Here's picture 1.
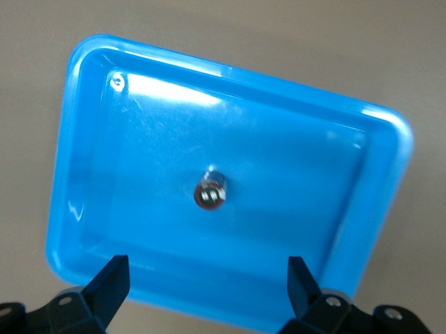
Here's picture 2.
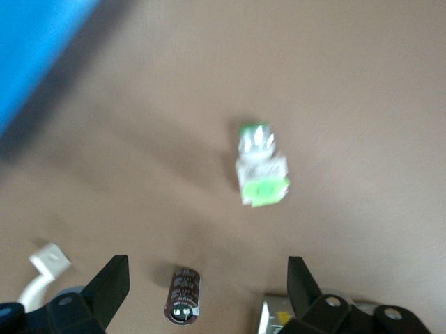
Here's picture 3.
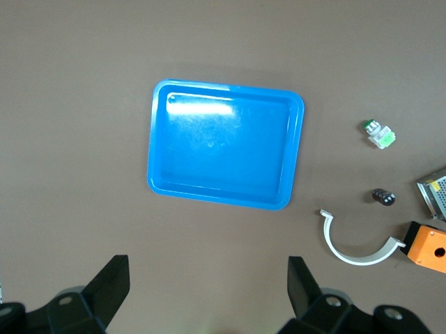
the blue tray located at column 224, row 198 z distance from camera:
622 mm
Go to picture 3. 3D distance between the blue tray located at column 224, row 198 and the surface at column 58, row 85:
489 mm
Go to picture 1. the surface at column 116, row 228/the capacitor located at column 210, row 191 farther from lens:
The surface at column 116, row 228
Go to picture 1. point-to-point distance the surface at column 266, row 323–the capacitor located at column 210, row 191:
169 mm
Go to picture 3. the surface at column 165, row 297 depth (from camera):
707 mm
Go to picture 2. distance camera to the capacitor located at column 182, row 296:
231 mm
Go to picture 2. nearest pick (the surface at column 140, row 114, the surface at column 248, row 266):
The surface at column 140, row 114
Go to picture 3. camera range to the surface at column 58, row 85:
651 mm
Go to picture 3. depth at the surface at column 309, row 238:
644 mm
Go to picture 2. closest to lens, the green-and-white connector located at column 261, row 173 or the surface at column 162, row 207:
The green-and-white connector located at column 261, row 173
